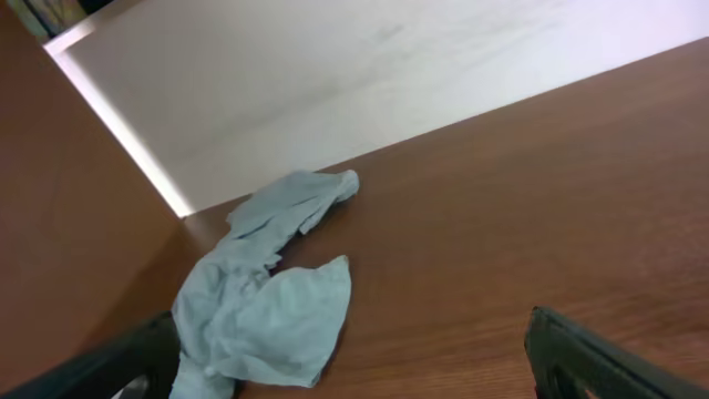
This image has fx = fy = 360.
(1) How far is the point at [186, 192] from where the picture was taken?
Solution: I'd say 73.9 cm.
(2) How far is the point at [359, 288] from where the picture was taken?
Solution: I'd say 35.9 cm.
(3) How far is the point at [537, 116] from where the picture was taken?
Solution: I'd say 49.6 cm.
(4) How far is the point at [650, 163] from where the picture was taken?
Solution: I'd say 33.8 cm.
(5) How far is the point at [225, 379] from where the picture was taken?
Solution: I'd say 31.6 cm.
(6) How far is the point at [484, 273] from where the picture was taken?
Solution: I'd say 31.2 cm.
